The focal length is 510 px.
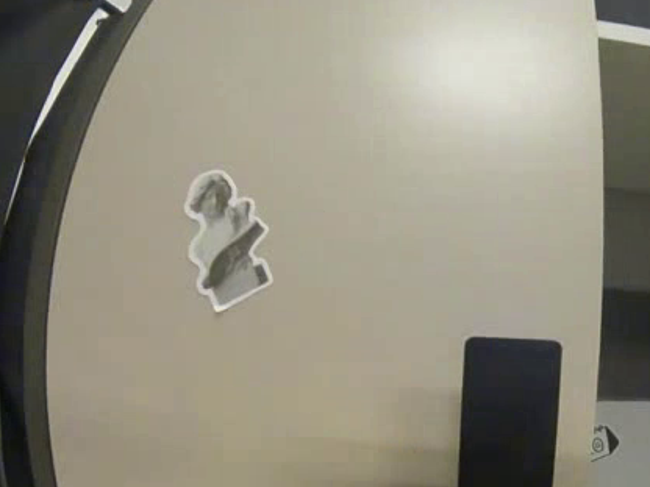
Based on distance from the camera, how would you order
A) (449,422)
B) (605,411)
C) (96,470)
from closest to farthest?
(449,422) → (96,470) → (605,411)

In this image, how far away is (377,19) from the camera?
0.207m

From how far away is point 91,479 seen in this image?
19.3 centimetres

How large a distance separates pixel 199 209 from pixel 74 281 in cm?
7.6

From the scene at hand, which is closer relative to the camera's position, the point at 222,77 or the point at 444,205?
the point at 444,205

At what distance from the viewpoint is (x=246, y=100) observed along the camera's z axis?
0.211 m

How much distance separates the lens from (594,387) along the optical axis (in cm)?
14.3

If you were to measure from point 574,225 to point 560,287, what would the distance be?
2.7 cm

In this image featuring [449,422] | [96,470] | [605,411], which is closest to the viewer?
[449,422]

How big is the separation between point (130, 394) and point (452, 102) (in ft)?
0.607

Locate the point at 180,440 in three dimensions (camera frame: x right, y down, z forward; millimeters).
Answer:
(-64, 84, 183)

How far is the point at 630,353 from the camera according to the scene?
38.4cm

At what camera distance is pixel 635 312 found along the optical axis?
1.285 ft

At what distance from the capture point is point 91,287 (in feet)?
0.694

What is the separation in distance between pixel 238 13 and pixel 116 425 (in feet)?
0.727

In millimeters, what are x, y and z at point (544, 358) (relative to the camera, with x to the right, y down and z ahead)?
(61, 36, 126)

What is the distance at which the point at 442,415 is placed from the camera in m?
0.156

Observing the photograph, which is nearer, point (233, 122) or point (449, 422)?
point (449, 422)

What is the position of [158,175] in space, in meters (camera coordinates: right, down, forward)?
(-0.076, -0.036, 0.214)

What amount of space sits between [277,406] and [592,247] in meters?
0.131

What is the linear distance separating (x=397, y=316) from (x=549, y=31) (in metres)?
0.150

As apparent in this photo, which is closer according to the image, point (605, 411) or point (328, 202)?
point (328, 202)

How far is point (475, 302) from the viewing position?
0.163 m
